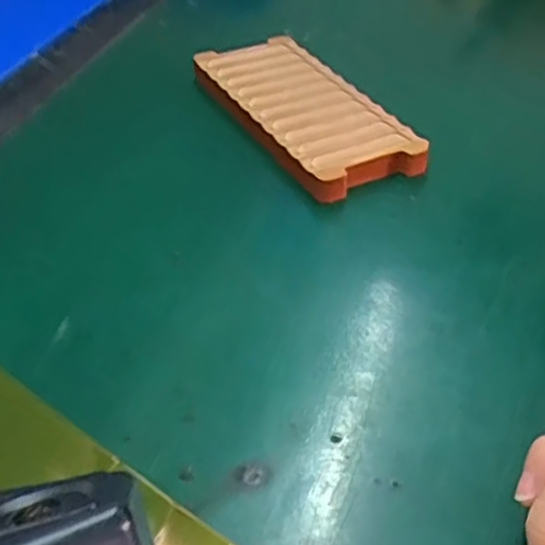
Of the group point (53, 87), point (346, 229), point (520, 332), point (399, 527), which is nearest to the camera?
point (399, 527)

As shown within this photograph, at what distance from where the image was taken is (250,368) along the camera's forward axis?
0.981 ft

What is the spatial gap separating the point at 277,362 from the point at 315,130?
16.8 centimetres

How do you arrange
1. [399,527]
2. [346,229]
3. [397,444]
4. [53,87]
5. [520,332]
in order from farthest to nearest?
[53,87], [346,229], [520,332], [397,444], [399,527]

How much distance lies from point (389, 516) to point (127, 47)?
42.5 cm

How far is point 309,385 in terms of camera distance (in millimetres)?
285

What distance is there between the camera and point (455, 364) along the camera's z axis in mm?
294

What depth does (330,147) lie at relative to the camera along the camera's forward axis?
401 mm

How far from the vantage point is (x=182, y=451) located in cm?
26.2

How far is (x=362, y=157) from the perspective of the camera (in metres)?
0.39

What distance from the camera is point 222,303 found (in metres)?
0.33

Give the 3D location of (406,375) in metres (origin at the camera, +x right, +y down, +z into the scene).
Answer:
(0.056, 0.043, 0.289)

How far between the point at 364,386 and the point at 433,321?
5.2cm

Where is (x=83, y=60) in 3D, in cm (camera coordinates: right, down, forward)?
(-13.6, -15.2, 52.9)

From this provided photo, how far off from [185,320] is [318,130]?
15.2cm

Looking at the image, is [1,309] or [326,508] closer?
[326,508]

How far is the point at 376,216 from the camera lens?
0.38 meters

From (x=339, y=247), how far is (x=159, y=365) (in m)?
0.11

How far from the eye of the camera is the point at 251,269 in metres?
0.35

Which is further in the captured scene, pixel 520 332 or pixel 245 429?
pixel 520 332

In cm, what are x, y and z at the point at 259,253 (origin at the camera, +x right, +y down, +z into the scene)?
(-0.7, -0.9, 36.1)

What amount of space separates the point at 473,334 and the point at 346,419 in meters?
0.07

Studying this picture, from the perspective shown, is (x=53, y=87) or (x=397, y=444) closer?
(x=397, y=444)
